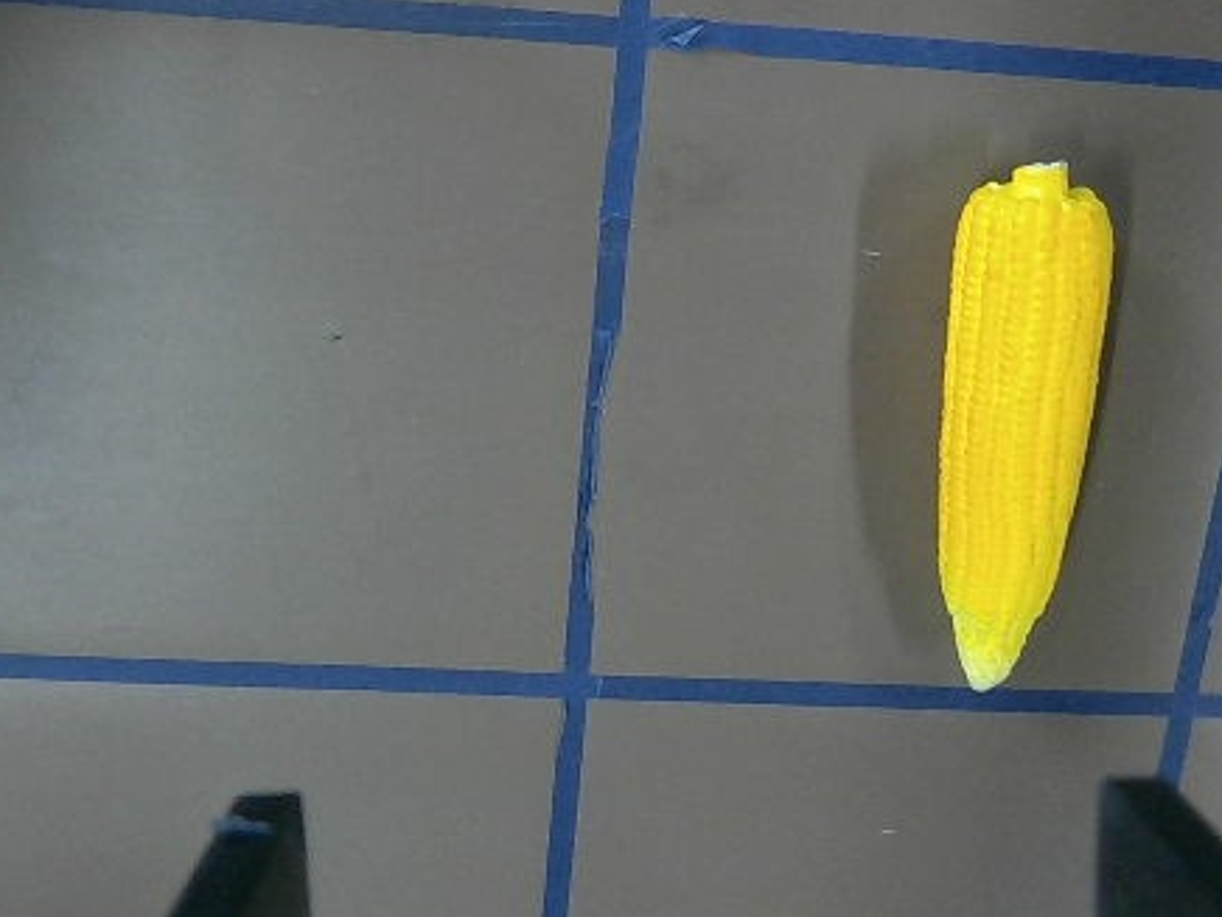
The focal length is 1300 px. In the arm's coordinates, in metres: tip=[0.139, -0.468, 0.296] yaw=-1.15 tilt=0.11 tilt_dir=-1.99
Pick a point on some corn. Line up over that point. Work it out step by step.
Corn: pixel (1035, 236)
Spot straight below the gripper: (574, 354)
Offset right in the image ≈ 0.146 m
Offset up in the image ≈ 0.041 m
Image right, in the arm's axes = (cos(yaw), sin(yaw)) = (cos(-1.15), sin(-1.15)) = (0.408, -0.913)
Image up, in the arm's axes = (-sin(yaw), cos(yaw)) = (0.913, 0.408)
Move = offset right × image right + offset up × image up = 0.146 × (0.408, -0.913) + 0.041 × (0.913, 0.408) = (0.097, -0.117) m
Goal = tip + move = (0.139, -0.468) + (0.097, -0.117) = (0.236, -0.585) m
Length of the move = √(0.097² + (-0.117)²) = 0.152 m
Lined up before moving (within 0.02 m)? 0.152 ≥ 0.02, so no
